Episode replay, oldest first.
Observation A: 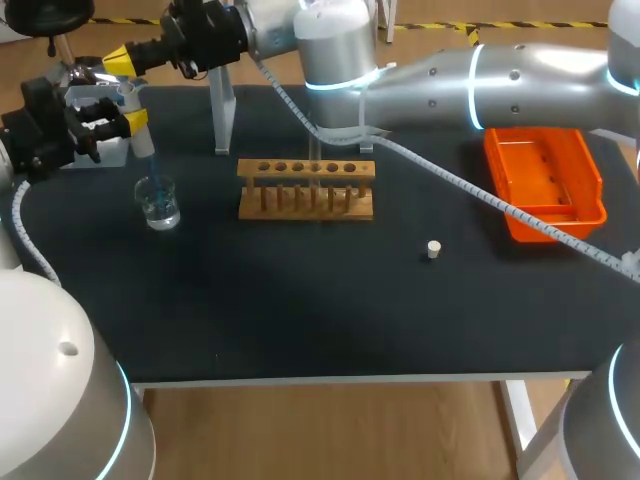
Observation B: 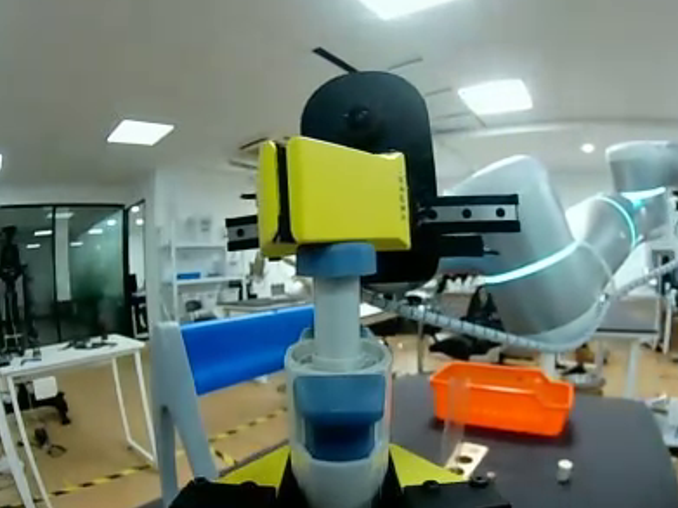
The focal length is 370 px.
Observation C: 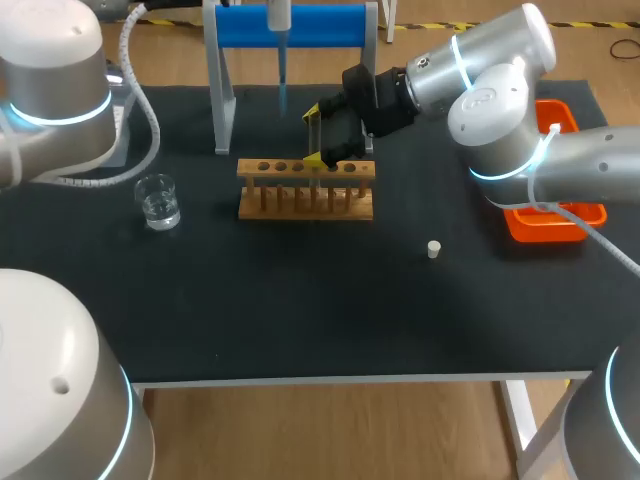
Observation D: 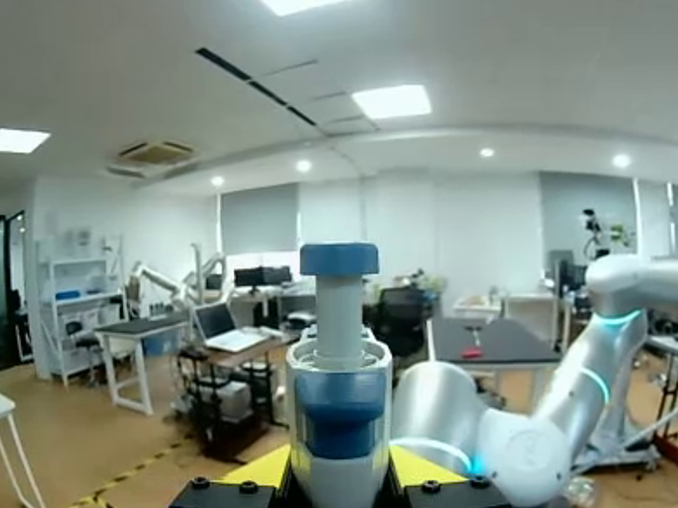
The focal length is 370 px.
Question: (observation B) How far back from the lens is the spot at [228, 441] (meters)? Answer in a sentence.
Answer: The camera is 2.05 m from the spot at [228, 441].

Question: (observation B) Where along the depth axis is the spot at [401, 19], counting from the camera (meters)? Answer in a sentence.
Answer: It's 2.00 m away.

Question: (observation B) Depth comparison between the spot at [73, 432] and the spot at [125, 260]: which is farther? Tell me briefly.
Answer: The spot at [125, 260], I'd say.

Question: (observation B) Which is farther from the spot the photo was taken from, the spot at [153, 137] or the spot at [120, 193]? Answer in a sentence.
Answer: That's the spot at [120, 193].

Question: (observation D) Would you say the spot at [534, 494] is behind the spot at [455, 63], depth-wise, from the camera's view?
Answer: Nope.

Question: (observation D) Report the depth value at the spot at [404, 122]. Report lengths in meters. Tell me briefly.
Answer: Estimated at 3.57 m.

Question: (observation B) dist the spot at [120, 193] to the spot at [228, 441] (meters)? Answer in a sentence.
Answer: That's roughly 4.94 m.

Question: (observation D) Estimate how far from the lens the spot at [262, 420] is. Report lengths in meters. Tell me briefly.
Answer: Roughly 2.61 m.

